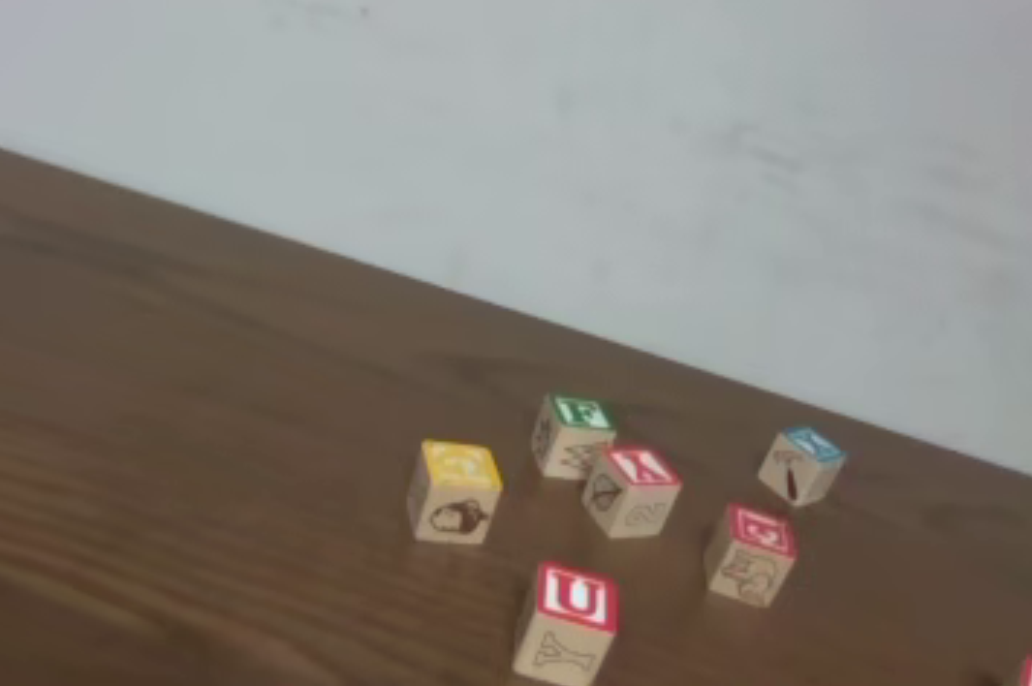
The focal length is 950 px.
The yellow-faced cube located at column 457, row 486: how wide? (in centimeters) 3.6 centimeters
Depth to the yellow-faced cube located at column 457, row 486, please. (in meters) 0.386 meters
